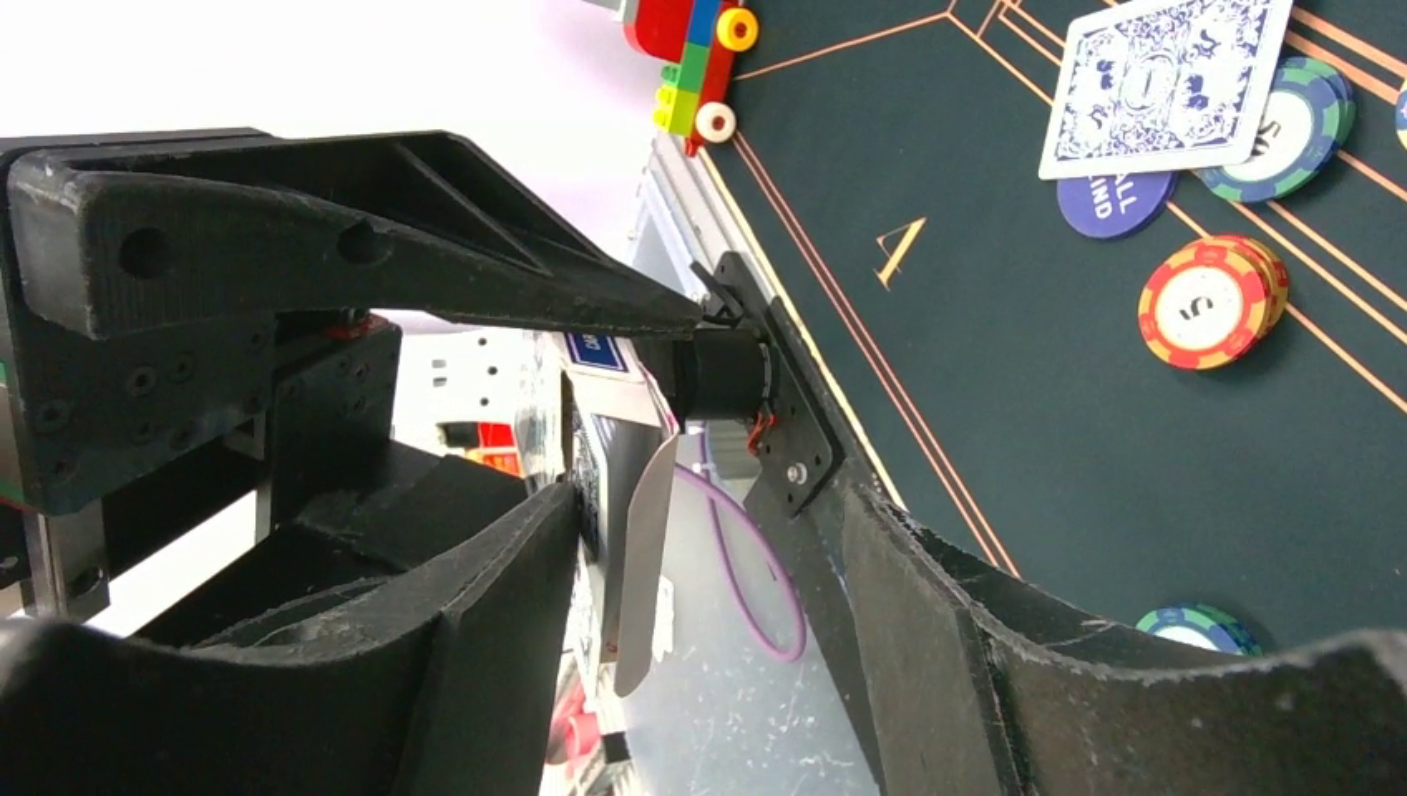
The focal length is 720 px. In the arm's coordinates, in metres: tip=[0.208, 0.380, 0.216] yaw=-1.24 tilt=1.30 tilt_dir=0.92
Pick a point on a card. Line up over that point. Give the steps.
Card: at (1170, 62)
Spot straight below the gripper: (1245, 517)
Offset right in the picture ~ -0.001 m
Offset up in the picture ~ 0.159 m
Picture right, in the arm's axes = (cos(yaw), sin(yaw)) = (cos(-1.24), sin(-1.24)) = (0.325, -0.946)
Picture up, in the arm's axes = (-sin(yaw), cos(yaw)) = (0.946, 0.325)
Move = offset right * picture right + offset up * picture up = -0.001 * (0.325, -0.946) + 0.159 * (0.946, 0.325) = (0.150, 0.053) m
Goal = tip + move = (0.208, 0.380) + (0.150, 0.053) = (0.358, 0.433) m
Length of the move = sqrt(0.150**2 + 0.053**2) = 0.159 m
Lined up already (within 0.02 m)? 0.159 >= 0.02, so no
